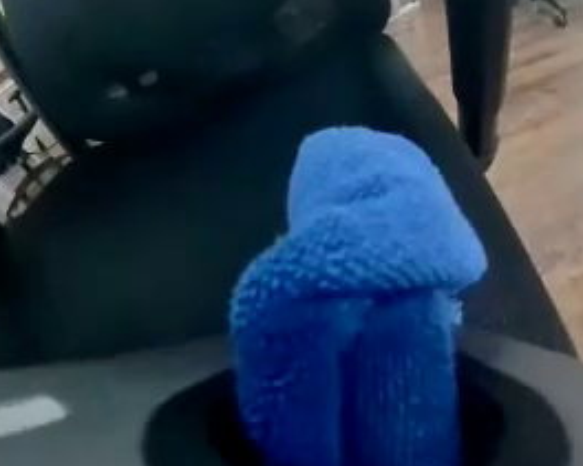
lens-to-pixel column 175, row 7 distance - 29.2 cm.
farther one between pixel column 153, row 43 and pixel column 356, row 303 - Pixel column 153, row 43.
distance camera to pixel column 87, row 62 - 34.7 cm.
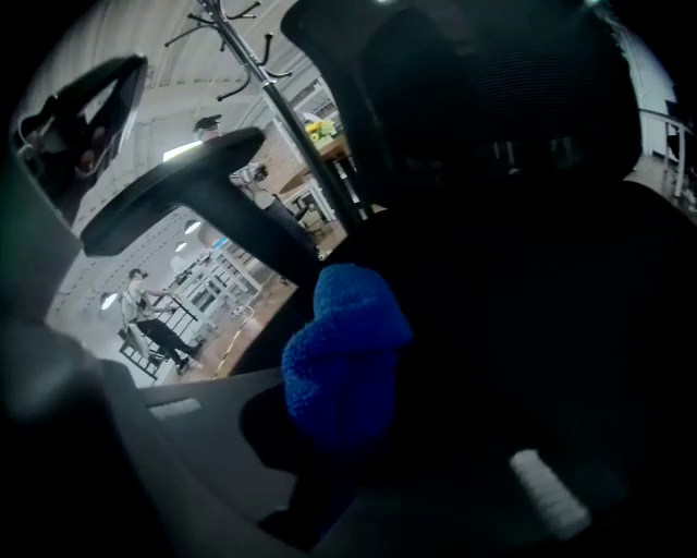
lens-to-pixel column 327, row 123 distance - 53.9 cm.
farther one between pixel column 319, row 132 and pixel column 317, row 191 - Pixel column 317, row 191.
distance camera to pixel column 246, row 364 - 14.4 cm.
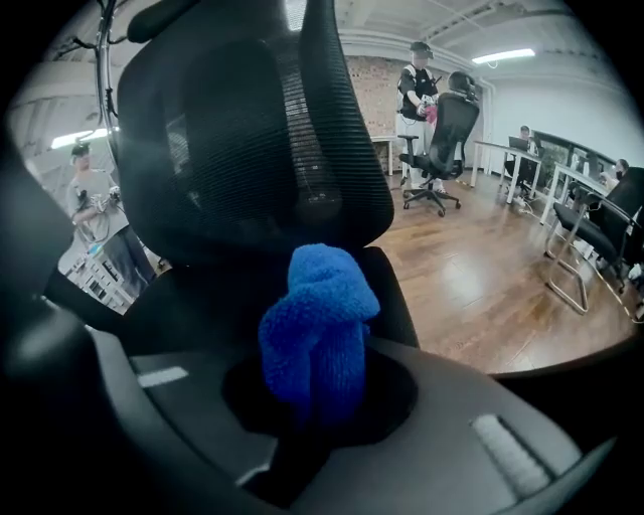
lens-to-bunched blue cloth @ column 316, row 323 distance - 4.7 cm.
farther one between pixel column 452, row 242 and pixel column 273, row 378 - Pixel column 452, row 242.
distance camera to pixel column 445, row 265 - 79.7 cm.
